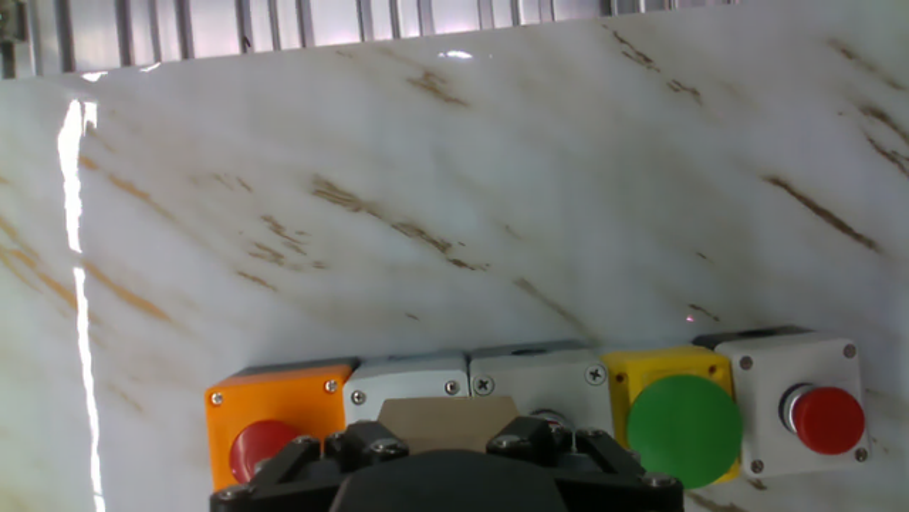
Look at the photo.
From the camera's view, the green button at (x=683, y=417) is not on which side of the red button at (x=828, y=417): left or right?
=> Right
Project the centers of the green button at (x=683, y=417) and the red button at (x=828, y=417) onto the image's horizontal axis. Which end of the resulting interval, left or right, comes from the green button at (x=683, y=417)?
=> Left
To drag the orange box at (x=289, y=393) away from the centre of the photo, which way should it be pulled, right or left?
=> Left
